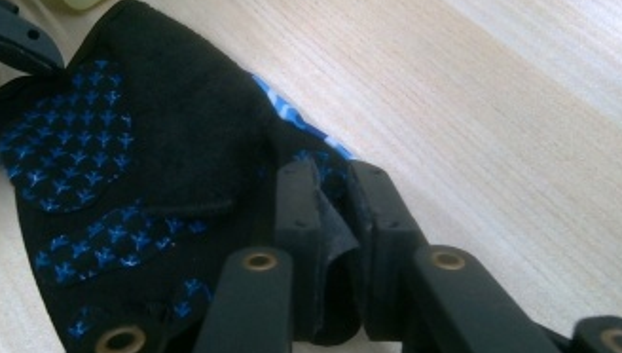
farther one between the point at 321,156 and the point at 583,130: point at 583,130
farther from camera (the point at 23,78 vs the point at 492,289): point at 23,78
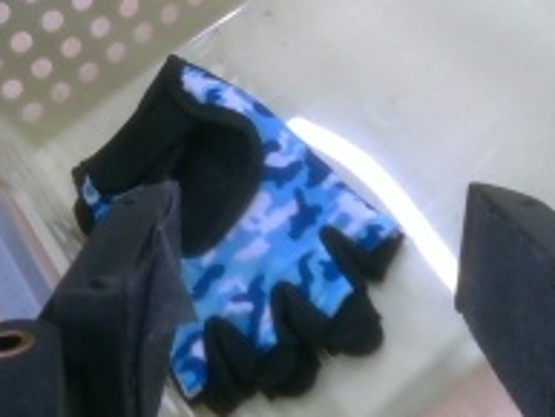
farther one between the point at 217,182 and the point at 87,119: point at 87,119
farther from camera (the point at 125,395 vs the point at 343,199): point at 343,199
